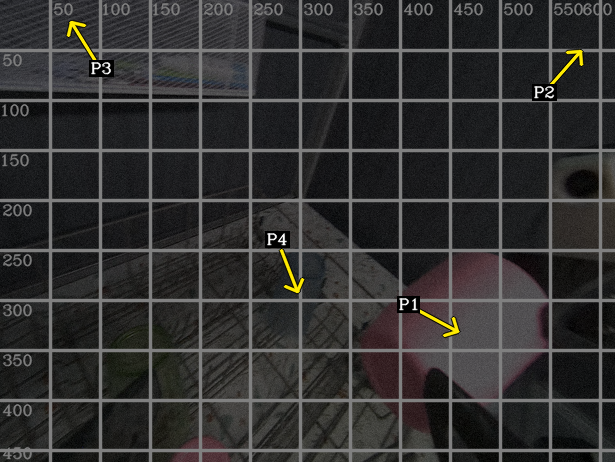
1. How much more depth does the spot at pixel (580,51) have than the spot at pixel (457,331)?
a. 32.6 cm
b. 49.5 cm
a
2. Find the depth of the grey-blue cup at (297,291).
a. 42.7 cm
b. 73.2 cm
a
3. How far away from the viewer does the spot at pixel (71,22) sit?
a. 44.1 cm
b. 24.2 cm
b
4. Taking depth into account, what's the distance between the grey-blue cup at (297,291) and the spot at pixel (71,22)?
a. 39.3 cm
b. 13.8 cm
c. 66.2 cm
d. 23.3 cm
a
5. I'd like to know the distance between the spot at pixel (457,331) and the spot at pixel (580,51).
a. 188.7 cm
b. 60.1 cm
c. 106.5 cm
b
